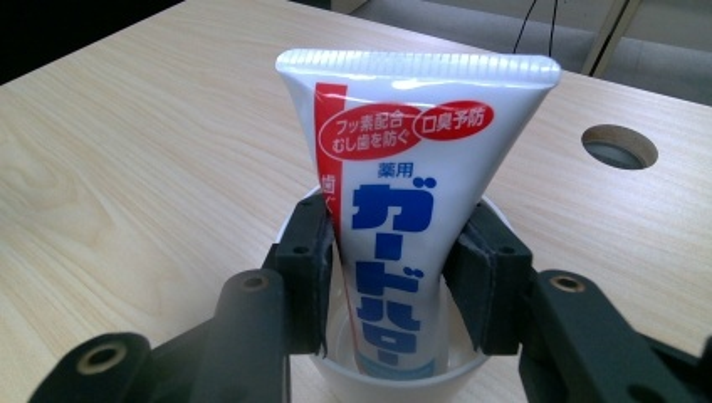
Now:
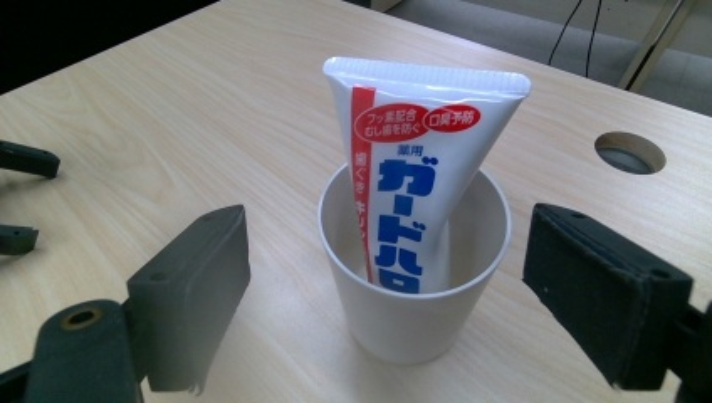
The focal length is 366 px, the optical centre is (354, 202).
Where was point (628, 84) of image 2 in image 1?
[589, 74]
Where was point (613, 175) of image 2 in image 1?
[606, 173]
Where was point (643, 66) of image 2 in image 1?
[602, 55]
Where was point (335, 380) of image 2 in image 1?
out of view
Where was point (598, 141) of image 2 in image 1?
[584, 137]
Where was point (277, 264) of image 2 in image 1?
hidden
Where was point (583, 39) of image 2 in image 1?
[543, 32]
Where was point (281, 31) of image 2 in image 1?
[233, 39]
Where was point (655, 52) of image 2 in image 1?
[612, 41]
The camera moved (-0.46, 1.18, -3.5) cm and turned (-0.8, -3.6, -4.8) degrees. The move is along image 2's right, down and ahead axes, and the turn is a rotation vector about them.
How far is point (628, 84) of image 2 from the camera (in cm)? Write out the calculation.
In image 1: (589, 74)
Lens distortion: small
With the camera's turn undone = (589, 74) rotated by (0.8, 3.6, 4.8) degrees = (635, 84)
Parallax in x = 635 - 628 = 7 px, too small to triangulate
Estimated depth: about 125.7 cm
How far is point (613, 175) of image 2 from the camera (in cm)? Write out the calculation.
In image 1: (606, 173)
Lens distortion: small
With the camera's turn undone = (606, 173) rotated by (0.8, 3.6, 4.8) degrees = (644, 190)
Parallax in x = 644 - 613 = 31 px
Pixels from centre = 644 - 354 = 290 px
Depth = (focal length * move right - pixels from centre * move ahead) / parallax = (366 * (-0.46) - 290 * (-3.5)) / 31 = (-168.36 - (-1015)) / 31 = 846.64 / 31 = 27.3 cm
